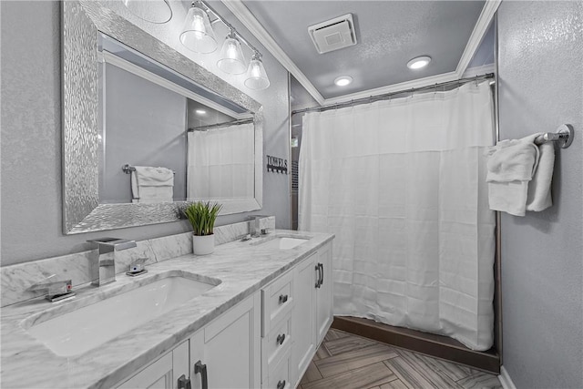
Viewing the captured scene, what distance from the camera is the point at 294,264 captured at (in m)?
1.10

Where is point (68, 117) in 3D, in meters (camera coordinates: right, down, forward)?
(-0.72, -0.25, 0.76)

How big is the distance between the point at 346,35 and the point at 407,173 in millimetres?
1152

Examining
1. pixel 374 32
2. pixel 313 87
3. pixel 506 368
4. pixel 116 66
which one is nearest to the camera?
pixel 116 66

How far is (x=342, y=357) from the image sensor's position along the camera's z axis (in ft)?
5.57

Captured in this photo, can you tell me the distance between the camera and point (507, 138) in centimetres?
140

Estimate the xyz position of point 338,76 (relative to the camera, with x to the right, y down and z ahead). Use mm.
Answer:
(482, -1217, 2422)

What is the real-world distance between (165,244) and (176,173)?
344 mm

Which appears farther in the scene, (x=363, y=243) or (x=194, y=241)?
(x=363, y=243)

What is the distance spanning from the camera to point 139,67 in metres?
1.00

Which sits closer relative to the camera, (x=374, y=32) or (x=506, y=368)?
(x=506, y=368)

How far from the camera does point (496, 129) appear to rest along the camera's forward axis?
1.55 m

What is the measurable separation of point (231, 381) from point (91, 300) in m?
0.48

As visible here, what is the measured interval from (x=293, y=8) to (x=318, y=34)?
0.90ft

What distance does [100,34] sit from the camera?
2.83ft

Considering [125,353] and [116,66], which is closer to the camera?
[125,353]

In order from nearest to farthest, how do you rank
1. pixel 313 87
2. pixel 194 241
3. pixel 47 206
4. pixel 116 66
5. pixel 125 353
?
1. pixel 125 353
2. pixel 47 206
3. pixel 116 66
4. pixel 194 241
5. pixel 313 87

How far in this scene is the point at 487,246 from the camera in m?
1.57

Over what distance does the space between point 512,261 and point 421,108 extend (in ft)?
3.83

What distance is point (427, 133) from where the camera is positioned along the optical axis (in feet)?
5.85

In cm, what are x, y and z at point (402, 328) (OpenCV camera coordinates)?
(88, 106, 186)

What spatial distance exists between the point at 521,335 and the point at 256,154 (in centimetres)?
189

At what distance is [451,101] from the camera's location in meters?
1.71
